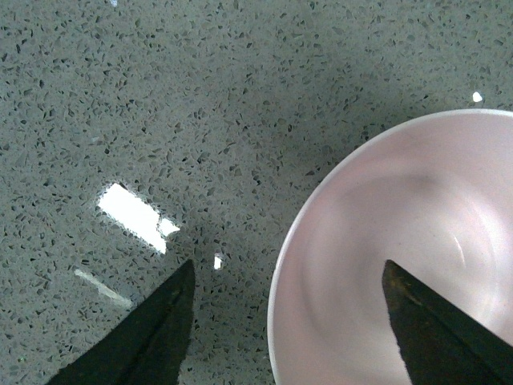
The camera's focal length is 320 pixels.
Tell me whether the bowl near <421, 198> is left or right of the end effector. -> Right
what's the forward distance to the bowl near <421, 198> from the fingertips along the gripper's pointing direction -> 4.0 centimeters
